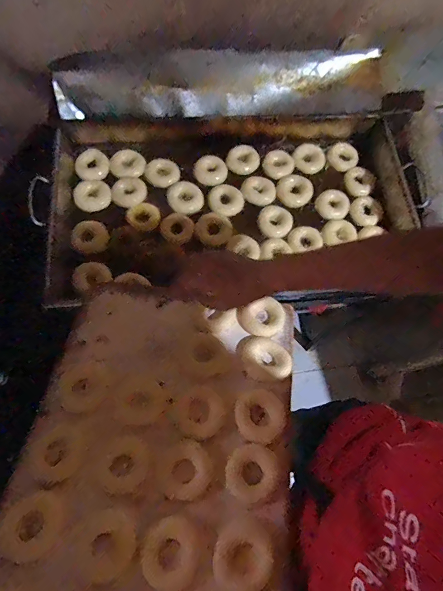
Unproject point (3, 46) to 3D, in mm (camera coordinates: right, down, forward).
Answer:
(-488, -557, 768)

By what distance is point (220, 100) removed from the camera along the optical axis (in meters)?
0.91

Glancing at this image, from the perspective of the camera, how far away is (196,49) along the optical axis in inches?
32.99

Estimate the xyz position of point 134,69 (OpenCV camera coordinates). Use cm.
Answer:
(-21.8, -56.5, 85.6)

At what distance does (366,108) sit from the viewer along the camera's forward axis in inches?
35.95

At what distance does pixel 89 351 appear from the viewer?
63.0cm

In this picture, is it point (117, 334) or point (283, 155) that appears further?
point (283, 155)

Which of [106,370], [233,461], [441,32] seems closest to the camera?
[233,461]

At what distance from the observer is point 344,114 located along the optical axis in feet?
3.07

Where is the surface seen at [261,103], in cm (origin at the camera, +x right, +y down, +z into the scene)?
(10.8, -52.1, 93.0)

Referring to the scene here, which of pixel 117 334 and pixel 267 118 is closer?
pixel 117 334

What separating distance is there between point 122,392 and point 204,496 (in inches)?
8.44

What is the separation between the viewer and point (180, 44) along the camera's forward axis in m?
0.83

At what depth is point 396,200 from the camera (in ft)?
2.94

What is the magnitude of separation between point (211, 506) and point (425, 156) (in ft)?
3.21

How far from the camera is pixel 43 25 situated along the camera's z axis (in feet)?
2.52

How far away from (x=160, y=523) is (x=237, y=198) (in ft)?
2.38

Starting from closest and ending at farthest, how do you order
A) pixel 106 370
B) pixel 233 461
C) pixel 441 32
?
pixel 233 461
pixel 106 370
pixel 441 32

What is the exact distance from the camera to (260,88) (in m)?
0.91

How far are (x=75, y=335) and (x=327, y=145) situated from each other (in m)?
0.82

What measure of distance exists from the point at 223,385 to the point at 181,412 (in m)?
0.08

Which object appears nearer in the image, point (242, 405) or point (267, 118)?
point (242, 405)

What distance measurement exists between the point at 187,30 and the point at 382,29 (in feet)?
1.64
